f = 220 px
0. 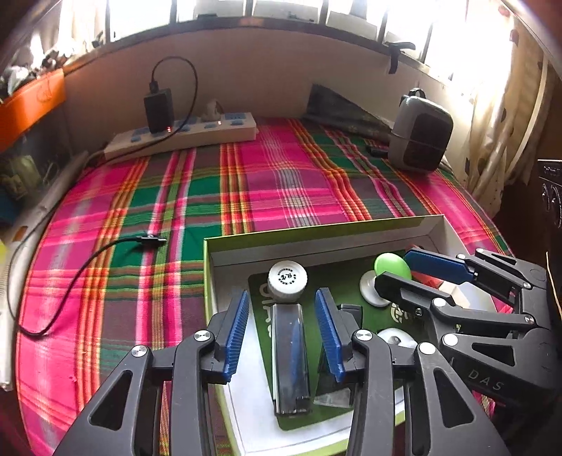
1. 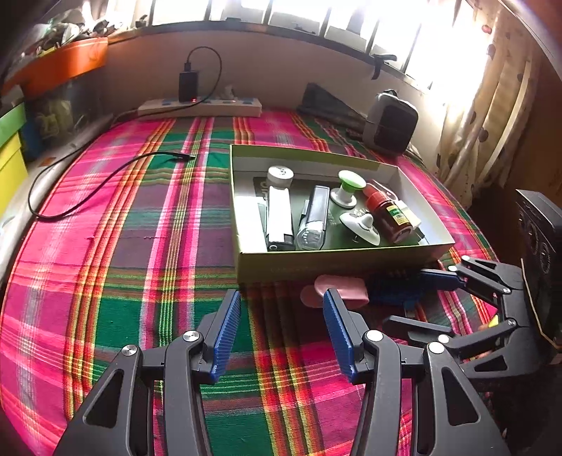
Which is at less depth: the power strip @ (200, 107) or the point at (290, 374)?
The point at (290, 374)
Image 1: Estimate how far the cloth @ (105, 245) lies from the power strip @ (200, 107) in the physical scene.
33.0 centimeters
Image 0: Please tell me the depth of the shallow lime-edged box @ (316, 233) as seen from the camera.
16.2 centimeters
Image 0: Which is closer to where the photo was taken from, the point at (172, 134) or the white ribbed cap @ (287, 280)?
The white ribbed cap @ (287, 280)
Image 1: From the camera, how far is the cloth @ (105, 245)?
14.1 centimeters
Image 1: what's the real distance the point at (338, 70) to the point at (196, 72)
34.7 centimeters
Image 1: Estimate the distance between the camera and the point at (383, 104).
33.3 centimeters
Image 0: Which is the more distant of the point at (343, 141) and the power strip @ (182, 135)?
The point at (343, 141)
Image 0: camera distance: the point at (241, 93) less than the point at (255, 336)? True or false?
False
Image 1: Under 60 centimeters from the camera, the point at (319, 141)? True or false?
True
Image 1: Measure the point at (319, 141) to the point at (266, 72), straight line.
25.0 centimeters
